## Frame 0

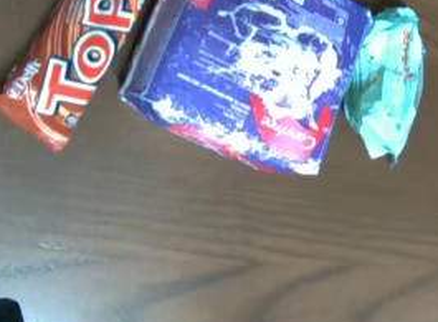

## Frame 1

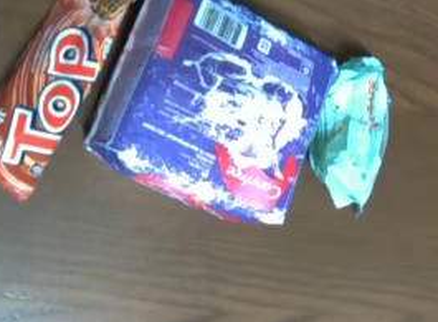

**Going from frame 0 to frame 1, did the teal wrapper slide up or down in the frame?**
down

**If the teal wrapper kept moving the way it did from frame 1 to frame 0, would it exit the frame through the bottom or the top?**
the top

